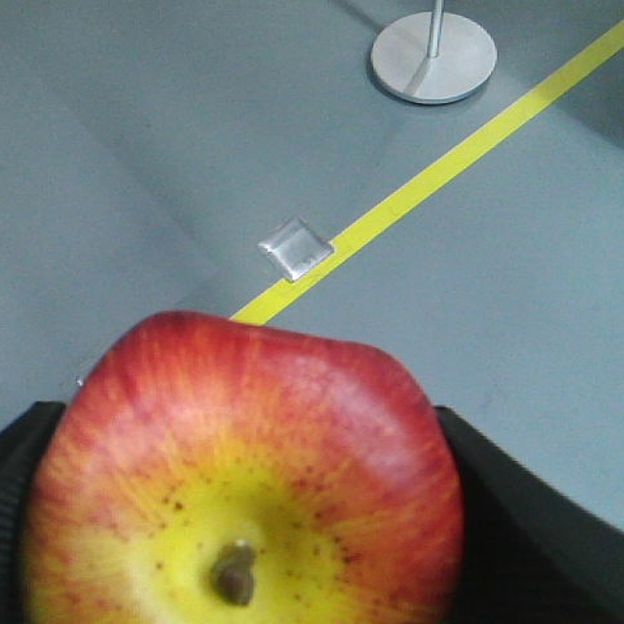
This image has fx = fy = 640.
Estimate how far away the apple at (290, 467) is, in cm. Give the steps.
True span ≈ 6.2 cm
Opposite edges: (38, 467), (454, 467)
Span in the image = 454 − 38 = 416 px
Distance = focal length × true span / span in the image = 640 × 6.2 / 416 = 9.5 cm
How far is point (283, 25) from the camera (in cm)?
164.5
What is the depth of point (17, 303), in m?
1.320
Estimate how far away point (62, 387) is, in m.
1.219
